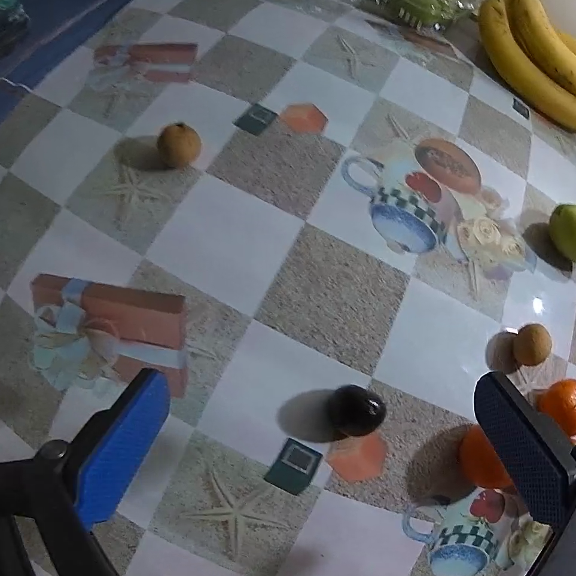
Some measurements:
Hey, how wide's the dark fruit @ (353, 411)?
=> about 2.7 cm
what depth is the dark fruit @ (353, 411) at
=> about 15.3 cm
